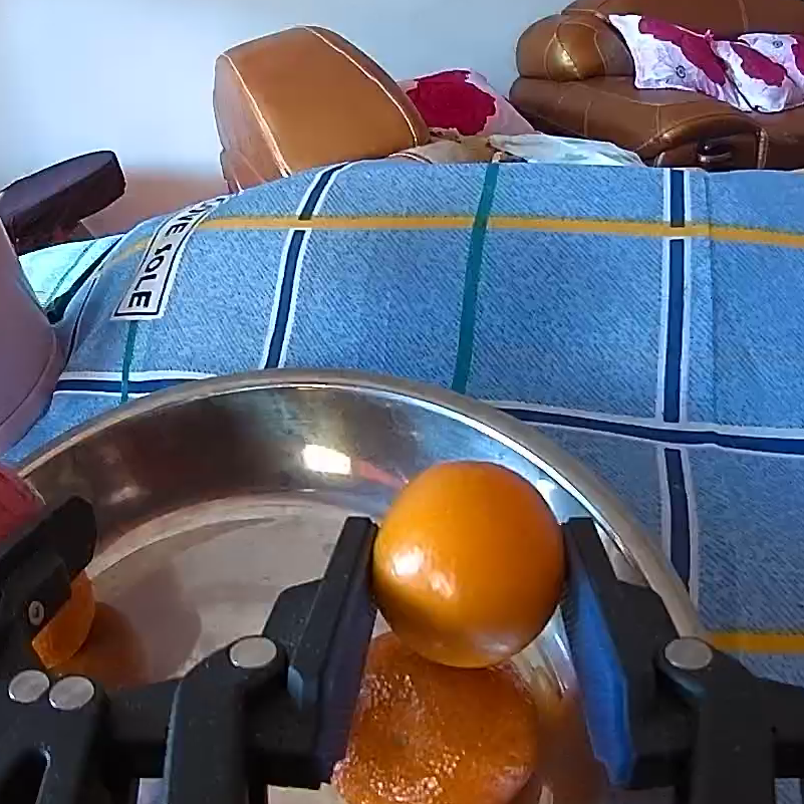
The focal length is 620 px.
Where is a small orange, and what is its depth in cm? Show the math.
Location: (470, 544)
Opposite edges: (373, 564), (563, 564)
Size in the image = 563 - 373 = 190 px
Physical size ~ 3.3 cm
Distance = focal length * physical size / size in the image = 620 * 3.3 / 190 = 10.8 cm
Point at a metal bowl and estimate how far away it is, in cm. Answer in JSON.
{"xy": [225, 490], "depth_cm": 20.1}
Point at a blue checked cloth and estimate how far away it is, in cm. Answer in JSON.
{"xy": [771, 358], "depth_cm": 20.5}
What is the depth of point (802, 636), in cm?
14.2
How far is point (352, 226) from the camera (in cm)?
25.3
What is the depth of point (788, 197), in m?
0.221
